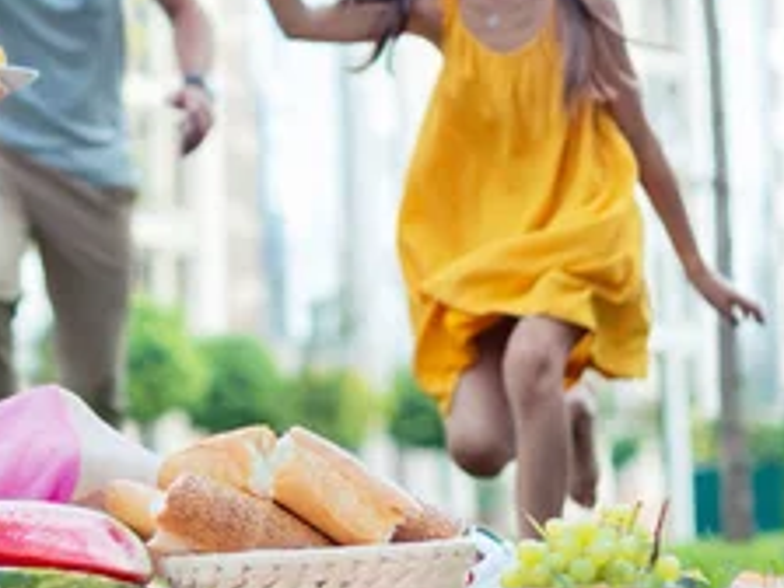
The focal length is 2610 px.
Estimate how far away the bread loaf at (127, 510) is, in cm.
443.0
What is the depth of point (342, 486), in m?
4.285
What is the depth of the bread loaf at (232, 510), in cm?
424.2
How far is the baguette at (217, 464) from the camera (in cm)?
443.0
